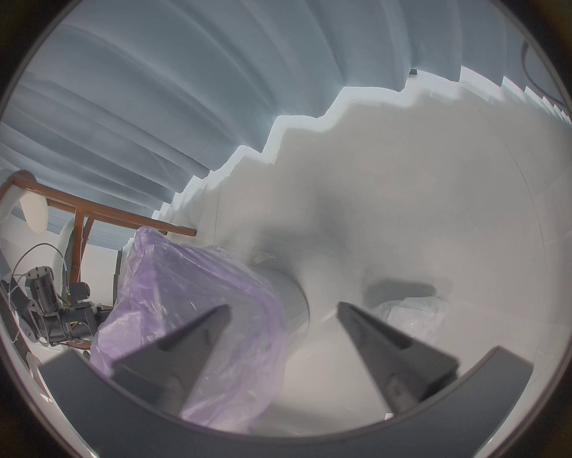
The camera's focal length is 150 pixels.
does the spot at (154, 204) exceed 1.6m in distance from the camera
no

Is the spot at (252, 142) farther from the camera than the spot at (300, 330)?
yes

The spot at (376, 130) vs the spot at (194, 167): is the first one nearer the camera?
yes

